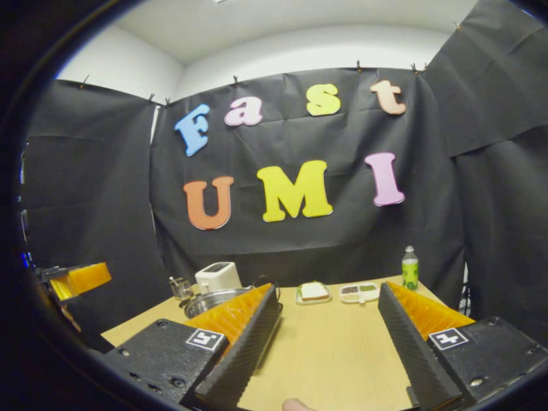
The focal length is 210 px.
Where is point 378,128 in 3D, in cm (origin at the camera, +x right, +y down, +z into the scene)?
(54.3, -47.9, 96.2)

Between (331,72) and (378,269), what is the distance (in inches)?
55.05

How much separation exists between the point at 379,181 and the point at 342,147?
0.279 m

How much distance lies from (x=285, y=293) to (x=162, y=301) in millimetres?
802

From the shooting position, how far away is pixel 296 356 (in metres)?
0.419

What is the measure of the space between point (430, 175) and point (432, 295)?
2.299 ft

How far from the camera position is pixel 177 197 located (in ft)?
3.894

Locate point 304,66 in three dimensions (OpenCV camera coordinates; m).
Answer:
(0.148, -1.150, 1.209)

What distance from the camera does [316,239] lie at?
1.028m

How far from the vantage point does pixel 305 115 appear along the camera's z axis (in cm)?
108.0

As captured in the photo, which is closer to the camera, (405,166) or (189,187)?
(405,166)

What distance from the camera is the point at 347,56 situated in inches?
44.86

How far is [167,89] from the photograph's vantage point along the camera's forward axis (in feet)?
4.246

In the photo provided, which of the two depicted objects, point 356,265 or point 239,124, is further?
point 239,124

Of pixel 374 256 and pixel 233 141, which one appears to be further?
pixel 233 141

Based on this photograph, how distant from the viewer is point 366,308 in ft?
1.958

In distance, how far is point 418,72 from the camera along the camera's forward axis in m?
0.866

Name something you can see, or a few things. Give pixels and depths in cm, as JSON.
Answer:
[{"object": "table", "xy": [323, 363], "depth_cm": 36.6}, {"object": "toaster", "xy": [217, 276], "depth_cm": 81.2}]
